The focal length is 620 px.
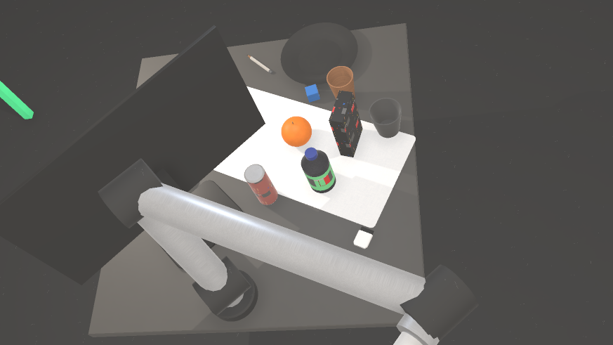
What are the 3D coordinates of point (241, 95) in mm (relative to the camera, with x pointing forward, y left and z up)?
(1448, 153, 180)

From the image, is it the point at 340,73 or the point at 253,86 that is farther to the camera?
the point at 253,86

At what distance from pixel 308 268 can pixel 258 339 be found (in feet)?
3.62

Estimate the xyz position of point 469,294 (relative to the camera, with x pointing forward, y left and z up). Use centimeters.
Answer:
(101.8, -26.9, -20.0)

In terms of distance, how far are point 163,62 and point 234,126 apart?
0.59 meters

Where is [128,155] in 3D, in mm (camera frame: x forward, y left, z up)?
(1316, 380, 36)

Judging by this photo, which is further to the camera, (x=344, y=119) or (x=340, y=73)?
(x=340, y=73)

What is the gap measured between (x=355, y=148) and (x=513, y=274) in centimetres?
76.5

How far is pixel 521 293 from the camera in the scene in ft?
6.48

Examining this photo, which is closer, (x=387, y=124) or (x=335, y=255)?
(x=335, y=255)

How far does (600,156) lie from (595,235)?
29.8cm

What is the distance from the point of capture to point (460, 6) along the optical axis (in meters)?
2.59

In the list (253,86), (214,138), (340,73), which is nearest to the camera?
(214,138)

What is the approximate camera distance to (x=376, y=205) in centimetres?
155.5

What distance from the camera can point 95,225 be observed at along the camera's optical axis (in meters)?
1.38

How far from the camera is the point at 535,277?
198.7cm

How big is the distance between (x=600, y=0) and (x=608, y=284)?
1.18m

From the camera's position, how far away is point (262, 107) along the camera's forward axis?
178.6 cm

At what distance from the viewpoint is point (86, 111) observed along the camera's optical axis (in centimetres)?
278.0

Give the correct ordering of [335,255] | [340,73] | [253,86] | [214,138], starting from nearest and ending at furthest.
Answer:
[335,255] < [214,138] < [340,73] < [253,86]

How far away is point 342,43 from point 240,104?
0.50 m

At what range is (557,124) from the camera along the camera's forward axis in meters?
2.23

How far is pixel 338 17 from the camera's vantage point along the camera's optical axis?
271.1 cm
